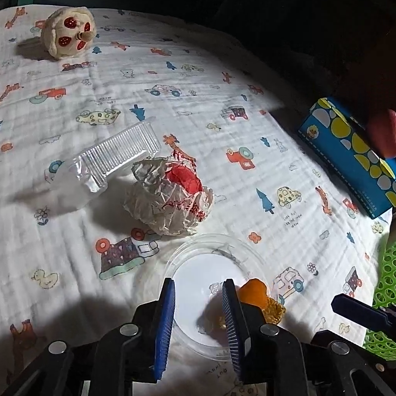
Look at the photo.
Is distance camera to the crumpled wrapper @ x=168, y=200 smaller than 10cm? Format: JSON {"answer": false}
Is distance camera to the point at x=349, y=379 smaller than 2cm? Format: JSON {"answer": false}
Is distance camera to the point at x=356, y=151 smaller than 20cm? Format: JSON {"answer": false}
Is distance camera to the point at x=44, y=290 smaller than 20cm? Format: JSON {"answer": true}
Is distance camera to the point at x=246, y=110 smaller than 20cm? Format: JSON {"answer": false}
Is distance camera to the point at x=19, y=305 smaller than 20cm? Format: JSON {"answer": true}
